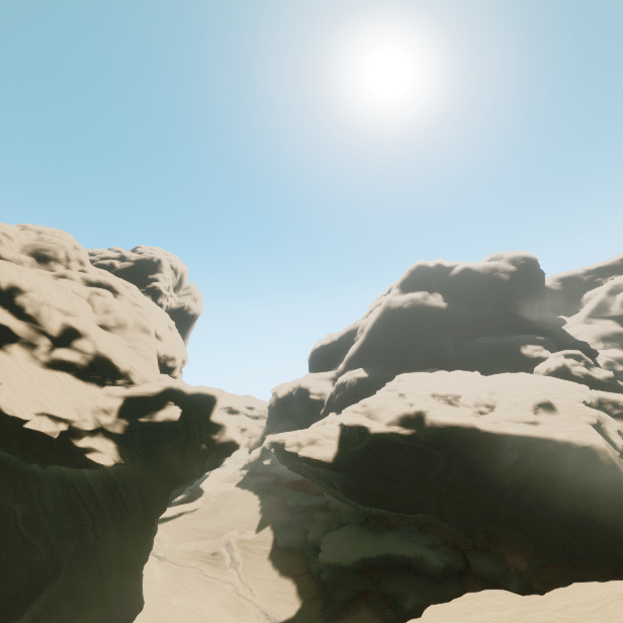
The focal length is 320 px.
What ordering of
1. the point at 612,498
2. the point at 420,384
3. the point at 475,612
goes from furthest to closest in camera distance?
the point at 420,384 > the point at 612,498 > the point at 475,612

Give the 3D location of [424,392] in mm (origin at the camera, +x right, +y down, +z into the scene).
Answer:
(12959, 9397, 37102)

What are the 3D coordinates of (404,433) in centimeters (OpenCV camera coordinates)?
(900, 1187, 3137)

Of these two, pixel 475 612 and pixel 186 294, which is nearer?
pixel 475 612

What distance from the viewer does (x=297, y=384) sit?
7410 cm

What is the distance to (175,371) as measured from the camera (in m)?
36.5

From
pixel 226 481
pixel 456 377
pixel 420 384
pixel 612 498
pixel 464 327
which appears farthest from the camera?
pixel 464 327

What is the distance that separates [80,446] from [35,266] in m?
25.8

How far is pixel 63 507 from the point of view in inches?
793

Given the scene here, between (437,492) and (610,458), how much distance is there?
13.6 m

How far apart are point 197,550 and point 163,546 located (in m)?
4.77

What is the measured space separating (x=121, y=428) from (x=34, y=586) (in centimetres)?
853

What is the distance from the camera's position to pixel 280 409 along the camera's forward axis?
7891cm

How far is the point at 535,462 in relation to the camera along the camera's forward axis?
87.3 feet

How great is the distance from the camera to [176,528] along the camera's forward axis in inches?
1878

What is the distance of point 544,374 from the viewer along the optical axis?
47464mm

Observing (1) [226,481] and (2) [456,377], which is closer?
(2) [456,377]

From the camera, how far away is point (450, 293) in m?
75.2

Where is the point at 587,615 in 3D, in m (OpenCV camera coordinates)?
(9.05, 9.99, 10.60)

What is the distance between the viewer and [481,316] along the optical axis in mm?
69976

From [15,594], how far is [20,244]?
3472 centimetres

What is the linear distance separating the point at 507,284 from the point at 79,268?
7958 cm
